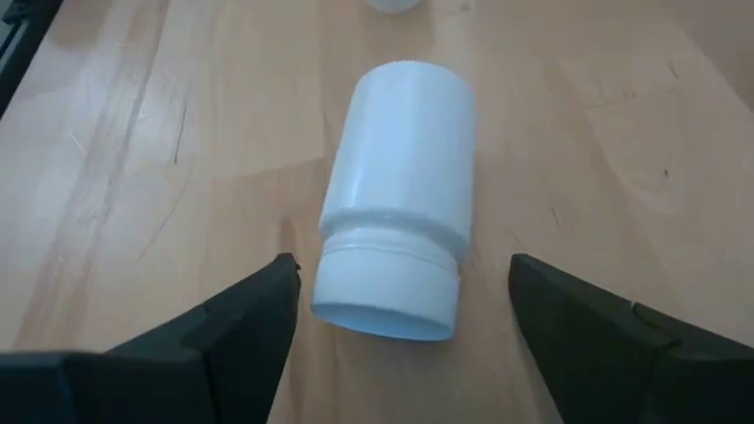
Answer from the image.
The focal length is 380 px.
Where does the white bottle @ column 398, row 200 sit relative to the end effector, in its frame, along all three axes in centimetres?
left 0.5 cm; up 2.8 cm; back 1.5 cm
